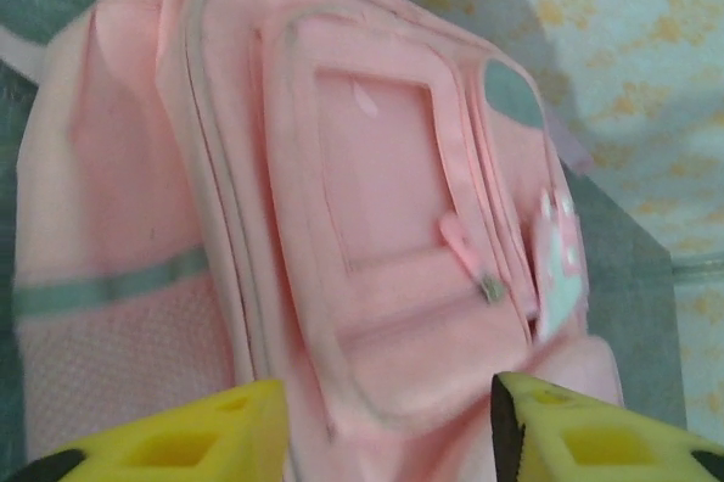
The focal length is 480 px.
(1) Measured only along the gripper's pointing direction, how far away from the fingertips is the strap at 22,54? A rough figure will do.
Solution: About 14 centimeters along the axis.
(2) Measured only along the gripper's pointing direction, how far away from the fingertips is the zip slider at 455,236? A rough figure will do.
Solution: About 11 centimeters along the axis.
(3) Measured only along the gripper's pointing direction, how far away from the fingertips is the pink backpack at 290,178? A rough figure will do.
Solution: About 8 centimeters along the axis.
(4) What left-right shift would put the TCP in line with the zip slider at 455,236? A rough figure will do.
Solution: From here, 3 centimeters right.
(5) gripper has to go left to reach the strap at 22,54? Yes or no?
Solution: yes
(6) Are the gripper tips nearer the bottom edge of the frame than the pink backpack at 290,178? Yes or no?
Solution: Yes.
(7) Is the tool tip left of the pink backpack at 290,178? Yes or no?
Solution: no
